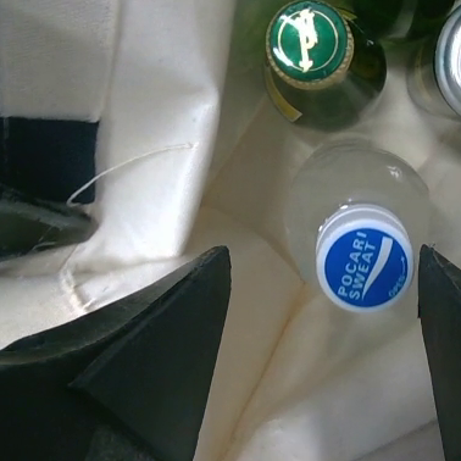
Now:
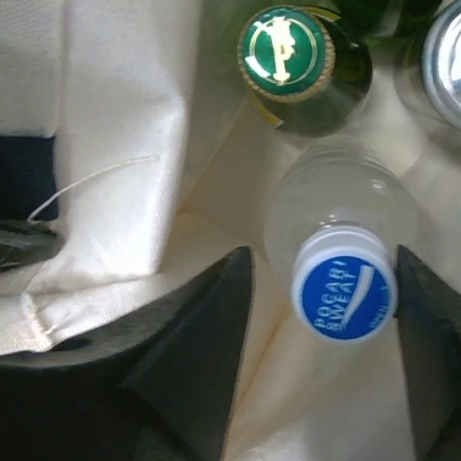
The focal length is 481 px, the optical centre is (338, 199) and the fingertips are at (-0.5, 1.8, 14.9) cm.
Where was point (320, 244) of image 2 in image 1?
[341, 219]
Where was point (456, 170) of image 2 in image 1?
out of view
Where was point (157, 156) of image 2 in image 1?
[190, 144]
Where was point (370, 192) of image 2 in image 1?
[387, 177]
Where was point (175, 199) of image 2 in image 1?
[202, 185]
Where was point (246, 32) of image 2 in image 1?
[274, 24]
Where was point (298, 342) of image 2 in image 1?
[313, 327]
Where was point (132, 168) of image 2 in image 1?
[166, 155]
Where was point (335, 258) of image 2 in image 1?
[356, 230]
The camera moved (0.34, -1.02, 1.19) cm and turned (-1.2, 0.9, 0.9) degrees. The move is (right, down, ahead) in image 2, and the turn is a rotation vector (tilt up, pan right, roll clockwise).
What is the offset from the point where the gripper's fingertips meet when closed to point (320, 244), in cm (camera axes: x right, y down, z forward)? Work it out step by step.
Same point in image 1: (341, 219)
Lens distortion: small
With the camera's turn undone = (341, 219) rotated by (1.2, -0.9, -0.9) degrees = (334, 209)
Parallax in y = 209 − 244 = -35 px
Pixels from centre = 209 − 199 = 10 px
Depth = (focal length × move down − pixels from centre × move ahead) / parallax = (481 × (-1.02) − 10 × 1.19) / (-35) = (-490.62 − 11.9) / (-35) = -502.52 / (-35) = 14.4 cm
Right of the camera = (x − centre x) × depth / focal length = (320 − 338) × 14.4 / 481 = -0.5 cm
Down from the camera = (y − centre y) × depth / focal length = (244 − 199) × 14.4 / 481 = 1.3 cm
Offset = (right, down, depth) − fingertips = (-0.5, 1.3, 14.4) − (-0.5, 1.8, 14.9) = (0.0, -0.5, -0.5) cm
Between the fingers? yes
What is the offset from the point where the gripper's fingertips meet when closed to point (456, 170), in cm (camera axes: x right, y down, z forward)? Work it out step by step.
Same point in image 1: out of view, so can't triangulate
Estimated depth ≈ 28.6 cm
Right of the camera = (x − centre x) × depth / focal length = (456 − 338) × 28.6 / 481 = 7.0 cm
Down from the camera = (y − centre y) × depth / focal length = (170 − 199) × 28.6 / 481 = -1.7 cm
Offset = (right, down, depth) − fingertips = (7.0, -1.7, 28.6) − (-0.5, 1.8, 14.9) = (7.5, -3.5, 13.7) cm
Between the fingers? no
